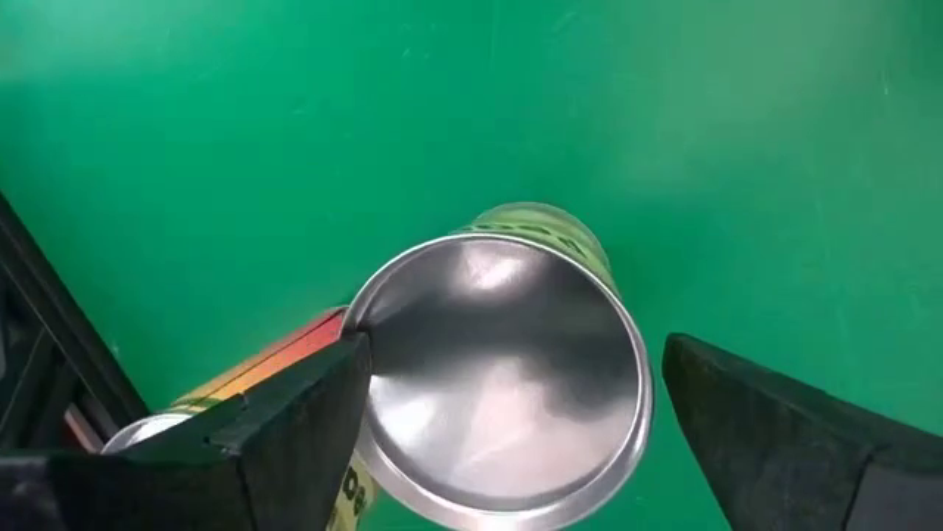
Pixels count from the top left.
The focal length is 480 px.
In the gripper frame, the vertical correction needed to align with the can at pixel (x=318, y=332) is 2.5 centimetres down.
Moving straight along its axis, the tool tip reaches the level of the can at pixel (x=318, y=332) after 5.9 centimetres.
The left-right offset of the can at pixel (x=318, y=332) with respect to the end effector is 6.8 centimetres left.
